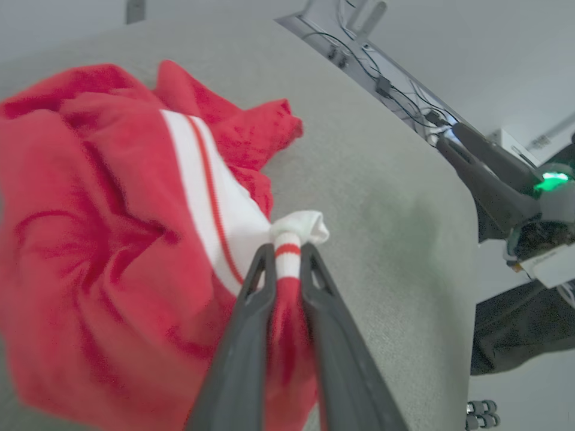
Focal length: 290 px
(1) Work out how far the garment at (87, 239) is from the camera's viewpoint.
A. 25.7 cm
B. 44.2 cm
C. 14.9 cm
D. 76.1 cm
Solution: C
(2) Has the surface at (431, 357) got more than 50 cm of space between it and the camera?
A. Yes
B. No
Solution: B
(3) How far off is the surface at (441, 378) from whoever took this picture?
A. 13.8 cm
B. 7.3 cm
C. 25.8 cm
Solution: C
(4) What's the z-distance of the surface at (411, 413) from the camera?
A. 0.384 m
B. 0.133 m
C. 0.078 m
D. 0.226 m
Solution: D
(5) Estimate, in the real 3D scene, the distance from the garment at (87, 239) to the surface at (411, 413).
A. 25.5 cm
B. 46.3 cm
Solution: A
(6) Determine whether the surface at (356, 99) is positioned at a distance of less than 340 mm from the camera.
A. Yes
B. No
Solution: B
